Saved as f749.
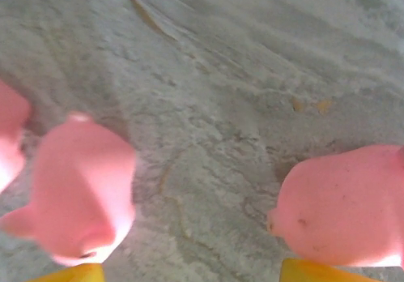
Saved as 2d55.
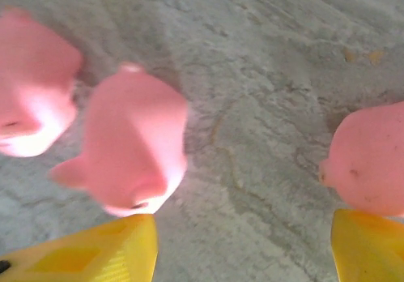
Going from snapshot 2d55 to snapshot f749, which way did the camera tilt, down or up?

Up.

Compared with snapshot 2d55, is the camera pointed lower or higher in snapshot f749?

Higher.

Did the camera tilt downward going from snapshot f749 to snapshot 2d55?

Yes.

